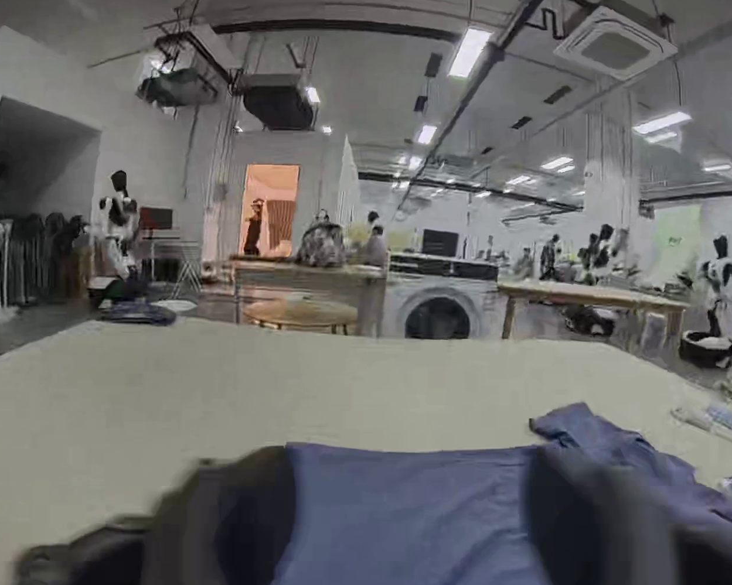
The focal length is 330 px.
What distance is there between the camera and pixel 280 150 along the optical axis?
637.0 centimetres

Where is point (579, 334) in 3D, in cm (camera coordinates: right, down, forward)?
(291.8, 57.8, 392.2)

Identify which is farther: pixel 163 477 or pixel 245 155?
pixel 245 155

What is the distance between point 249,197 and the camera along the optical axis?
6.547 meters

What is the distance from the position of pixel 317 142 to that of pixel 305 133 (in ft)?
1.023

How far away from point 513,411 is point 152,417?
707mm

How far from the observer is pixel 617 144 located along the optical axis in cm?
530.1

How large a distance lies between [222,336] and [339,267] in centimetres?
97.2

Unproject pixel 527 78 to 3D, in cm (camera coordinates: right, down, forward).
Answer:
(352.4, -497.8, 600.7)

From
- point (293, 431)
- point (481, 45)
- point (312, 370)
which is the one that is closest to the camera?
point (293, 431)

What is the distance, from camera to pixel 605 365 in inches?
36.33

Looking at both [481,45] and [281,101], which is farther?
[281,101]

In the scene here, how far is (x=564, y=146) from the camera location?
6.781 m

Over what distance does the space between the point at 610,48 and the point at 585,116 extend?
4.607 metres

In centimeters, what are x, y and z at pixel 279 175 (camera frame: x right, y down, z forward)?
(-179.7, -237.2, 647.5)

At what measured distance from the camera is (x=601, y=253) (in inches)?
148.52

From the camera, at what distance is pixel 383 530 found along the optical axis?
32.5cm

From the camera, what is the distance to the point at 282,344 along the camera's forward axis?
3.317 feet

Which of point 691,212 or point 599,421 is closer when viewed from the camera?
point 599,421

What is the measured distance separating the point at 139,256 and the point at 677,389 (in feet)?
20.788

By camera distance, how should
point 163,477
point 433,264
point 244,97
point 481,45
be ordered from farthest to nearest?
point 244,97 > point 481,45 > point 433,264 > point 163,477

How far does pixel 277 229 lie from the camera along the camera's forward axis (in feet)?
21.769

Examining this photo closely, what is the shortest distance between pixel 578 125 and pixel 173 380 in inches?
343.41
